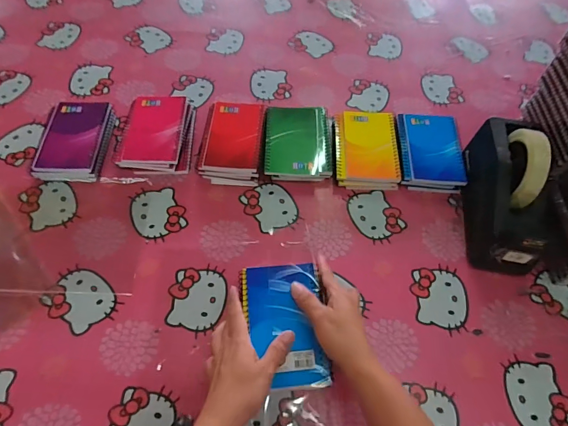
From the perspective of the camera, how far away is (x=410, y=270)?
499mm

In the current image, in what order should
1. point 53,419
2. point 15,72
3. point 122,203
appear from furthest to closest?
point 15,72 → point 122,203 → point 53,419

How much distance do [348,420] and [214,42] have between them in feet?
2.220

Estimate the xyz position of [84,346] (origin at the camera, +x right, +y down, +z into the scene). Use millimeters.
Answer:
(-240, 160, 436)

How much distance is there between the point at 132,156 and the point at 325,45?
1.430 feet

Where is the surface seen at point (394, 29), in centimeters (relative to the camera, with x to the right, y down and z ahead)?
(23.2, -38.4, 76.0)

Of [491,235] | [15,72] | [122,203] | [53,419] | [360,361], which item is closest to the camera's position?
[360,361]

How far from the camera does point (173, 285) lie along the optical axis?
1.555 ft

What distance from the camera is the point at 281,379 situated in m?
0.378

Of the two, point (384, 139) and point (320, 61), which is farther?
point (320, 61)

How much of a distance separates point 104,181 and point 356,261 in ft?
1.278

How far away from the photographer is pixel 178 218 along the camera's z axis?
520 millimetres

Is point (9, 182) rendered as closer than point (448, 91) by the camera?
Yes

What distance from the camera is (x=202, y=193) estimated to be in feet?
1.780

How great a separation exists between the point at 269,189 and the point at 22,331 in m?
0.361

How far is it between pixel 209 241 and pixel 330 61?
1.403 ft

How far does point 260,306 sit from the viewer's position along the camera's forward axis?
0.410 metres

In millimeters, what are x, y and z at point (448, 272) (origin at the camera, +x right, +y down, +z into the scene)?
(226, 82, 499)

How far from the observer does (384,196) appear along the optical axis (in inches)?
21.82

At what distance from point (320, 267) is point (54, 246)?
1.178ft

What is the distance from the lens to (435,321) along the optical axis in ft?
1.533

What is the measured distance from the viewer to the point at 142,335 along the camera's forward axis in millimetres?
443

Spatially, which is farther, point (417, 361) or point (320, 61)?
point (320, 61)
